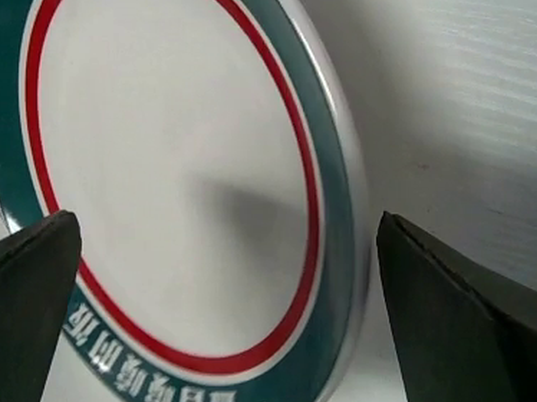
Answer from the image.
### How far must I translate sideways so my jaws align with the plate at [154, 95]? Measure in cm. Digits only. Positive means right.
-3.1

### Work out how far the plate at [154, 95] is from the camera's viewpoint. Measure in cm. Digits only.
21.2

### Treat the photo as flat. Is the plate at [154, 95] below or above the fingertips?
above

